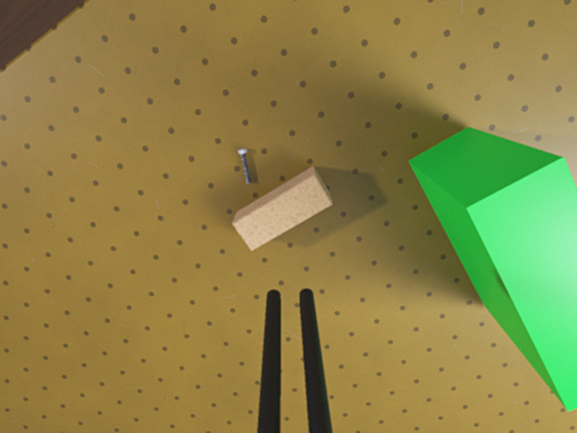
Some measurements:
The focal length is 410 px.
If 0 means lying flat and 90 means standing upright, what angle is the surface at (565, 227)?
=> 0°
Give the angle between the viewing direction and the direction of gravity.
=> 19°
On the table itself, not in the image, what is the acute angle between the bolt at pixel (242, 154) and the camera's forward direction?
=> 14°
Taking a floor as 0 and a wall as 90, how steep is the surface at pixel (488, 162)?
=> 90°
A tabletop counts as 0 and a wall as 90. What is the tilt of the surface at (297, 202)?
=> 0°
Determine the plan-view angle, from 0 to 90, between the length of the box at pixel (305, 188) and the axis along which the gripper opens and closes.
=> 30°
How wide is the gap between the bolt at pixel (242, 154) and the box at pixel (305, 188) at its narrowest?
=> 0.012 meters
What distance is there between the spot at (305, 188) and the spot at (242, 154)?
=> 0.046 meters
